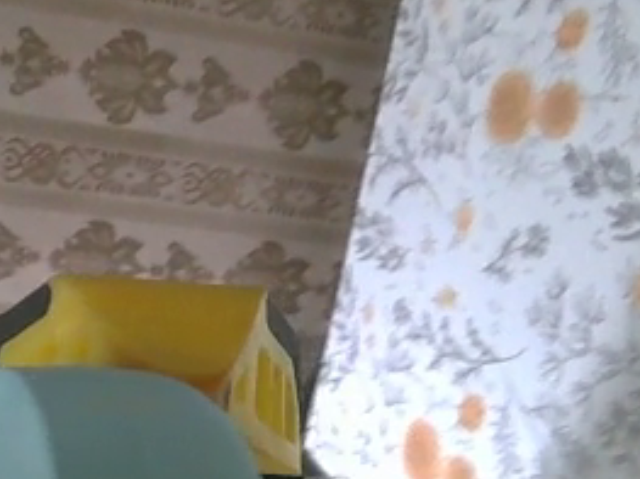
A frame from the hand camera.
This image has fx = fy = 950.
Prompt: Compute the depth difference, the spot at [259, 164] minus the spot at [558, 300]. Reply in plain English.
Response: My estimate is 25.0 cm.

Prompt: Could you tell me how far apart the spot at [558, 300] and the spot at [577, 127] really are? Reply in plain English.
Response: About 8.2 cm apart.

Prompt: How far off is the spot at [546, 341] from whoever took this picture? Reply in plain English.
Response: 48.4 cm.

